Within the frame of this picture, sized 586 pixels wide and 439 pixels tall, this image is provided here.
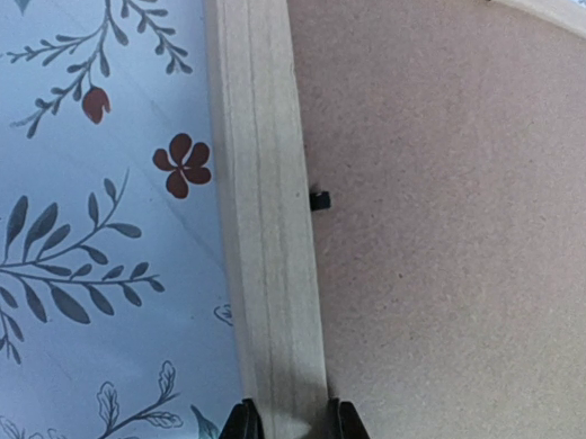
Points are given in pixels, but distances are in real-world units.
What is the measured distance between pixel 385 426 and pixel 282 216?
0.255 ft

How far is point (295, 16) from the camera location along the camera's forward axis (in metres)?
0.107

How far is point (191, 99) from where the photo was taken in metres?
0.103

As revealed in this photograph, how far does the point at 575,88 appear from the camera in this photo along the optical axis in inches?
5.60

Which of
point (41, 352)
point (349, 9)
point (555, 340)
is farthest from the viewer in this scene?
point (555, 340)

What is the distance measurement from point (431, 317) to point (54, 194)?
0.119m

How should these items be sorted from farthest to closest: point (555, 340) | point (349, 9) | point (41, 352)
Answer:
point (555, 340)
point (349, 9)
point (41, 352)

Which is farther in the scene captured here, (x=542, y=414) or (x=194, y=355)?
(x=542, y=414)

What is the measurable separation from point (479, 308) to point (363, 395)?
0.051 meters

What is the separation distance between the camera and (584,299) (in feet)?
0.466

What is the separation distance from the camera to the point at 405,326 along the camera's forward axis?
113mm

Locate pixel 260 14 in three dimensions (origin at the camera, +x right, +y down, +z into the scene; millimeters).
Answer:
(-9, -58, 98)

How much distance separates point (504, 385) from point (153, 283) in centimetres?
13.5

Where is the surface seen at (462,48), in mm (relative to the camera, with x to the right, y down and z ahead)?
(62, -62, 122)

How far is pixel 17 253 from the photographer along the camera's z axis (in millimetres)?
87

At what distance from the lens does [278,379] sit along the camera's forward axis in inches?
3.57

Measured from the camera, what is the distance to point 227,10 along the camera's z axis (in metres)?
0.095

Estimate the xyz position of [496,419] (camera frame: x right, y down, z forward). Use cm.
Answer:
(8.4, 8.2, 12.8)

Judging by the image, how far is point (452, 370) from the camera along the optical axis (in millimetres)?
119

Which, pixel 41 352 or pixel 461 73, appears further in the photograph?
pixel 461 73

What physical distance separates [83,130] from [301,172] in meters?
0.061

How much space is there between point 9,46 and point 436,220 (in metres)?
0.144
